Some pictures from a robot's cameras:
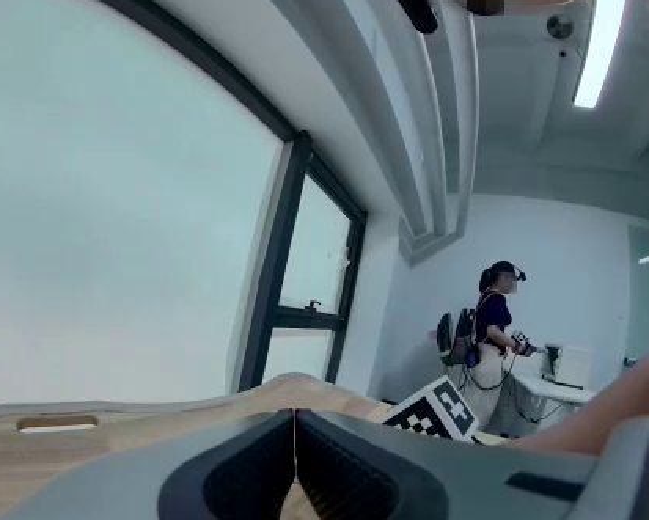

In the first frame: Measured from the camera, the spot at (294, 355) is 1.30 metres away.
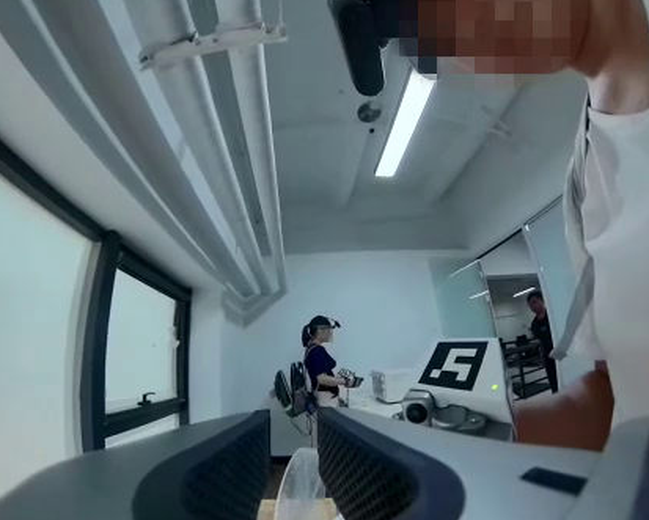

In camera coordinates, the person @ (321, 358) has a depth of 2.01 metres.
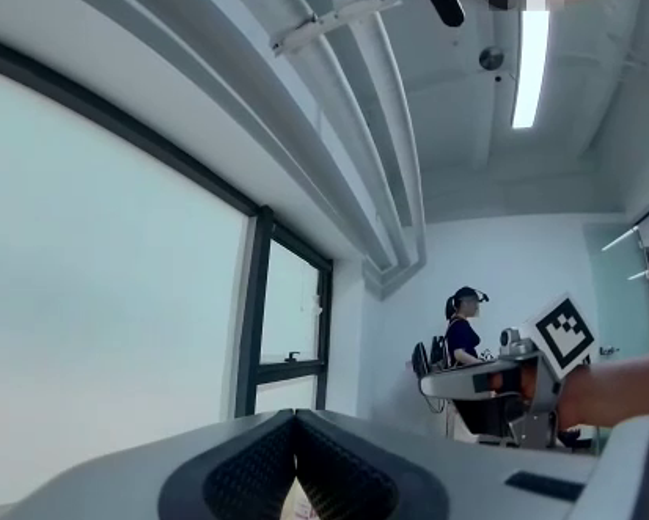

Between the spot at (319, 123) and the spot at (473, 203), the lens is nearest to the spot at (319, 123).
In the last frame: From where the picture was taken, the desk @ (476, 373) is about 0.21 metres away.
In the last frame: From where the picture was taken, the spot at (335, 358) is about 1.78 metres away.
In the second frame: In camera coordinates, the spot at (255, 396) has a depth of 2.27 metres.
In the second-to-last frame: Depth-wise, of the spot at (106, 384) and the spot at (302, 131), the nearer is the spot at (106, 384).
